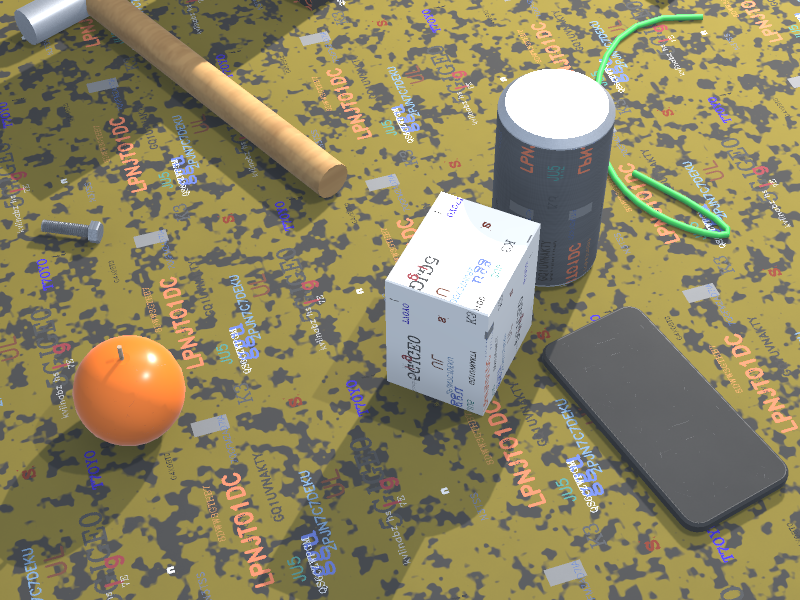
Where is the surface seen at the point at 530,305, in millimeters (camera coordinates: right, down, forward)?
(76, 3, 882)

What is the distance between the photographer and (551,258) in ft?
2.948

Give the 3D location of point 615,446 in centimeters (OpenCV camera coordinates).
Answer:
(11.9, 8.1, 84.2)

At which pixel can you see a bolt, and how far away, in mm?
[75,229], 944 mm

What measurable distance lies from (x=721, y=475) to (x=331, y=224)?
29.2cm

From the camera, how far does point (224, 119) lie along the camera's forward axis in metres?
1.007

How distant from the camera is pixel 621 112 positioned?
3.362 feet

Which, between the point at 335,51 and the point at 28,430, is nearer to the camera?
the point at 28,430

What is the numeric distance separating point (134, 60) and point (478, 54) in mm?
240

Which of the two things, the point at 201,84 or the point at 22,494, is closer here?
the point at 22,494

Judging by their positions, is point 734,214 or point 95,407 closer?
point 95,407

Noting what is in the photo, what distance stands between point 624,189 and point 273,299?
23.6 cm

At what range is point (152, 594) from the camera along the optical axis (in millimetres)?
787

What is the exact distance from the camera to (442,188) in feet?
3.211

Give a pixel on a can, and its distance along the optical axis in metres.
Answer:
(555, 165), 0.841 metres

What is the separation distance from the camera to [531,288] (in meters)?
0.869

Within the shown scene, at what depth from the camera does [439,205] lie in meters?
0.845

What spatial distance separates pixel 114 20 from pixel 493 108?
10.68 inches

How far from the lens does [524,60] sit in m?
1.060
